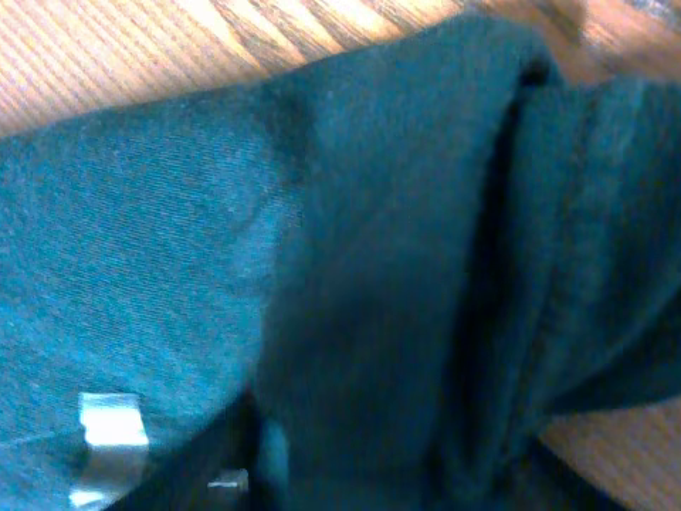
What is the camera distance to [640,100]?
0.072 metres

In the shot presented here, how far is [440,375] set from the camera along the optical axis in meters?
0.081

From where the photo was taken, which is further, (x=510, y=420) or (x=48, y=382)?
(x=48, y=382)

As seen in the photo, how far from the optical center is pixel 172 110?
107mm

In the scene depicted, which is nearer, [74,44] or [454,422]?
[454,422]

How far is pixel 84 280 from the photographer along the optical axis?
11.7cm

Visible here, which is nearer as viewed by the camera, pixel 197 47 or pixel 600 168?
pixel 600 168

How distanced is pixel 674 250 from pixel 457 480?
53 millimetres

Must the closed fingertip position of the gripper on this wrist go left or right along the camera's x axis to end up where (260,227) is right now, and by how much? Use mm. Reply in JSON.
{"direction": "left", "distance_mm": 20}

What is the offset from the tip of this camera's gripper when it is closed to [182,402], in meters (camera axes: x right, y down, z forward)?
(-0.042, 0.004, 0.023)

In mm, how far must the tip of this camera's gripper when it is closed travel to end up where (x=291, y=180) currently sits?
51

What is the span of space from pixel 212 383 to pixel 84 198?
55mm

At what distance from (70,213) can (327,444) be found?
86mm

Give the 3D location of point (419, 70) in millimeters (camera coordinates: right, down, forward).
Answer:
(15, -35, 86)

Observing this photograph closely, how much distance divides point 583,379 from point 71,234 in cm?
12.0

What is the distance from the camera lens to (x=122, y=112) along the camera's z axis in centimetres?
11.3

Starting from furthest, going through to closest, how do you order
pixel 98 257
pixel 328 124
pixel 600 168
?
pixel 98 257 > pixel 328 124 > pixel 600 168

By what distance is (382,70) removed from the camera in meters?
0.090

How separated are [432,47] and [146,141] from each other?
0.067m

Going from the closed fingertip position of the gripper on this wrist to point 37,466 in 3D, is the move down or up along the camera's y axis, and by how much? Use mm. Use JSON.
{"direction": "down", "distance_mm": 28}

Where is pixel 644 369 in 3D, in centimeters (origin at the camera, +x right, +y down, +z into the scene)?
(5.5, 2.1, 8.1)

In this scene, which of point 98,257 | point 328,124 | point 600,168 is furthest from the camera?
point 98,257

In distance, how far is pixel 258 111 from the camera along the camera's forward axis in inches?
3.88

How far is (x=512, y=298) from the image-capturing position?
8.0 cm

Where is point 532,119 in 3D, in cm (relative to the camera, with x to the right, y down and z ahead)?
(3.3, -2.4, 7.9)

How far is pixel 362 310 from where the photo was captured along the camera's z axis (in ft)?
0.278

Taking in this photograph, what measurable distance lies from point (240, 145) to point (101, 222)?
0.042 m
